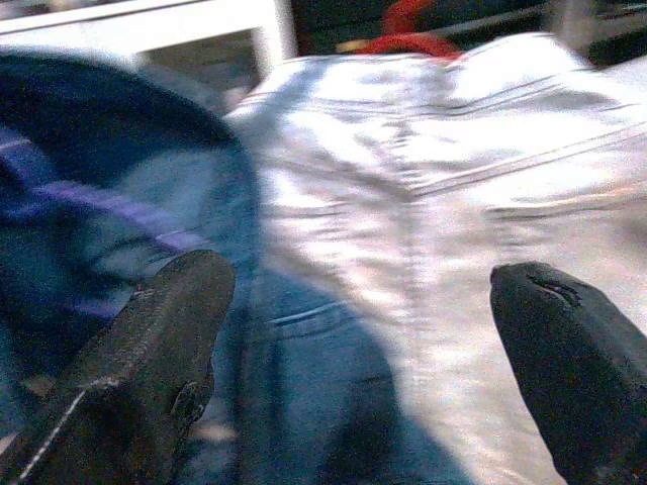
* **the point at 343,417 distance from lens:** 201 mm
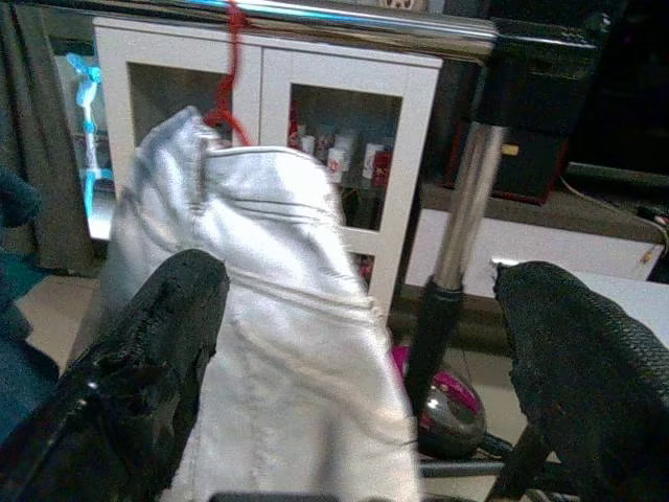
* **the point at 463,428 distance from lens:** 1078 mm
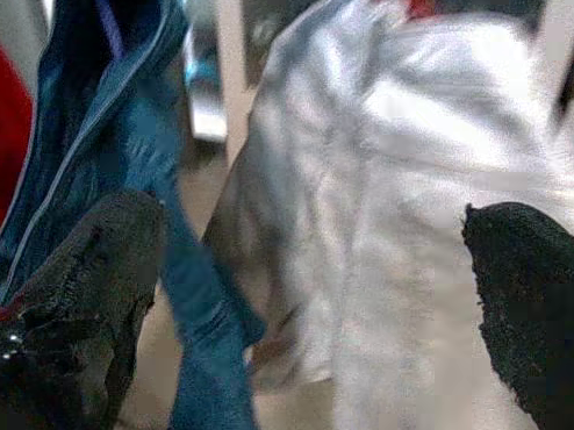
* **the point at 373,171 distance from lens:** 280 mm
